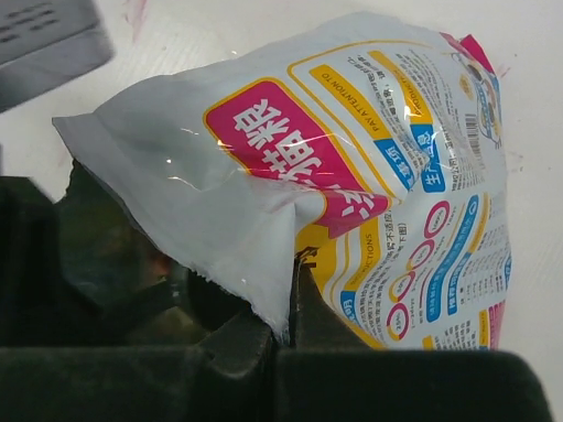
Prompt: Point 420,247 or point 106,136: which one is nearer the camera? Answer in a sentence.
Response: Point 106,136 sits closer.

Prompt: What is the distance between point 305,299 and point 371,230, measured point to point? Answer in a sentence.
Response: It's about 7.3 cm.

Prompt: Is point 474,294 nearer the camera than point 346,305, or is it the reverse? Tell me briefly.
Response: point 346,305

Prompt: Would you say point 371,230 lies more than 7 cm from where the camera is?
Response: Yes

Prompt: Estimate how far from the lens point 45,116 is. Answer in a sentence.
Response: That's 40.6 cm.

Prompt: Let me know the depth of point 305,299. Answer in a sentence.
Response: It's roughly 10.9 cm from the lens.

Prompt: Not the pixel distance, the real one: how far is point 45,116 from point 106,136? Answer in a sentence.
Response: I'd say 29.7 cm.

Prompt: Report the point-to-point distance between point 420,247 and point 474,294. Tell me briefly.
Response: 7.2 cm or so.

